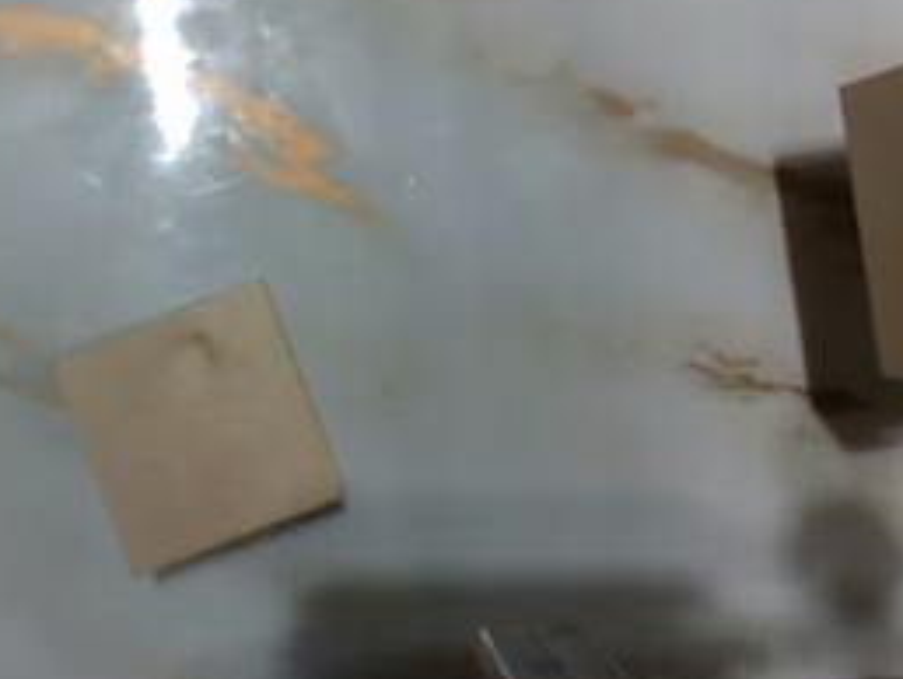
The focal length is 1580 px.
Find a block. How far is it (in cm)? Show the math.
Pixel: (183, 390)
Edges: (158, 322), (240, 542)
Span in the image = √((240 - 158)² + (542 - 322)²) = 235 px
Physical span ≈ 4.9 cm
Depth = focal length × physical span / span in the image = 1580 × 4.9 / 235 = 32.9 cm
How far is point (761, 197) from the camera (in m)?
0.382
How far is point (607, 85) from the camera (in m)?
0.381
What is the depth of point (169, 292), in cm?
37.9
